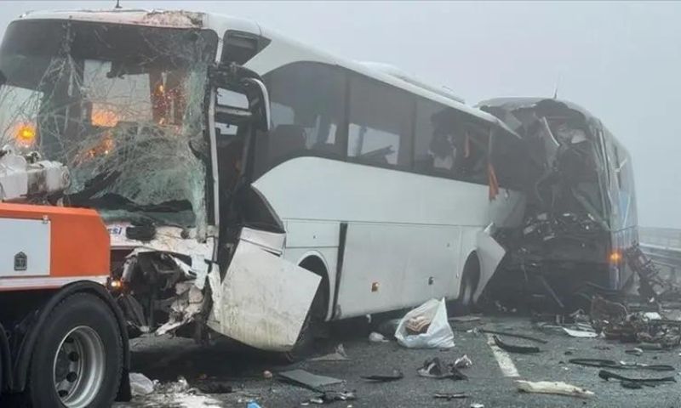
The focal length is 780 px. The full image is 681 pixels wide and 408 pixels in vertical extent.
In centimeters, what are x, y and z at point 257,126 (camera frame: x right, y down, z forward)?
(-78, -73, 730)

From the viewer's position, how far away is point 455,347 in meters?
10.4

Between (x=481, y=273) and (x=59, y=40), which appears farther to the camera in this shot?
(x=481, y=273)

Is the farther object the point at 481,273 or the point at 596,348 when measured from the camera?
the point at 481,273

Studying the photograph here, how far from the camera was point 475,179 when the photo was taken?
47.2 feet

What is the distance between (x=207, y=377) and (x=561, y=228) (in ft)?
28.2

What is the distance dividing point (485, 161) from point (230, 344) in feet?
23.3

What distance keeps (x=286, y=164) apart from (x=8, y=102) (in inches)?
111

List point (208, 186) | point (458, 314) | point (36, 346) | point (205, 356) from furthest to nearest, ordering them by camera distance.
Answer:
1. point (458, 314)
2. point (205, 356)
3. point (208, 186)
4. point (36, 346)

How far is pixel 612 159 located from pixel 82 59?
457 inches

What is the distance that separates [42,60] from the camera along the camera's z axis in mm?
7242

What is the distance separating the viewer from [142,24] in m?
7.20

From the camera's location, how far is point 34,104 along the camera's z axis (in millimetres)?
7105

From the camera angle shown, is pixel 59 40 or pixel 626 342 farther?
pixel 626 342

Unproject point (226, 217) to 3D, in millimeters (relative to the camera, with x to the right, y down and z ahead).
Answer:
(-1076, 125, 7344)

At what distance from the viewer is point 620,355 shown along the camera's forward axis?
10.0 meters

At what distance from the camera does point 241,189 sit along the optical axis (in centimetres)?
756

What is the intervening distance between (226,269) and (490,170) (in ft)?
28.8

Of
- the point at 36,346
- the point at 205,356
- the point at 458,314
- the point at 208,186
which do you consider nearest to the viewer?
the point at 36,346

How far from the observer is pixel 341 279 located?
31.6 feet

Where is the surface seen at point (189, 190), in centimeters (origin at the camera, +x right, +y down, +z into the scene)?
(-137, -12, 702)

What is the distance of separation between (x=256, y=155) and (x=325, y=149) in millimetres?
1616

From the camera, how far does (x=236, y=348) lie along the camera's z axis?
377 inches
